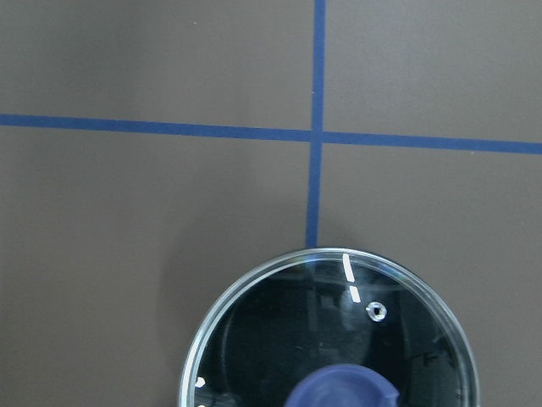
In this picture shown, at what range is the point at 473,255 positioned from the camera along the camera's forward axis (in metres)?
0.328

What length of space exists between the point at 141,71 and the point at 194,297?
7.79 inches

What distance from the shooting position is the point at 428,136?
1.106 ft

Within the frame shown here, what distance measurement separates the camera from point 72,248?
0.324 metres

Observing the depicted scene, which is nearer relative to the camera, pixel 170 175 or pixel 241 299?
pixel 241 299

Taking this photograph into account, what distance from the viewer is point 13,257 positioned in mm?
323

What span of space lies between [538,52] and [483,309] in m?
0.231

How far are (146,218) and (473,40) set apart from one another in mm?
323

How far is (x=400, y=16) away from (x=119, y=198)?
0.952 ft

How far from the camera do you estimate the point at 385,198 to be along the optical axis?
13.05 inches

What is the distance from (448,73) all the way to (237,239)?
9.17 inches

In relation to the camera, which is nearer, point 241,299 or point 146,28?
point 241,299

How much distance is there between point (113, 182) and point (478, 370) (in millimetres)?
339

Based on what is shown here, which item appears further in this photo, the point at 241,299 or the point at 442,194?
the point at 442,194

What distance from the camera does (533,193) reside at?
333 millimetres

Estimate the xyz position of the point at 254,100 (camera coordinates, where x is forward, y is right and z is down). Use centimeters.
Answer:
(33.9, -1.4, -9.0)

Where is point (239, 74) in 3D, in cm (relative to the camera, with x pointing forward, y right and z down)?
(34.1, -2.8, -11.3)

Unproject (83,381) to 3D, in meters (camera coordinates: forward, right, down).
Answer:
(0.314, -0.150, 0.141)

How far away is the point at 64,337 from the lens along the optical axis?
0.317 meters

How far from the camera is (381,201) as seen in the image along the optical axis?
0.331 meters

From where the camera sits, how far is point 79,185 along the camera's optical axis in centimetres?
33.0
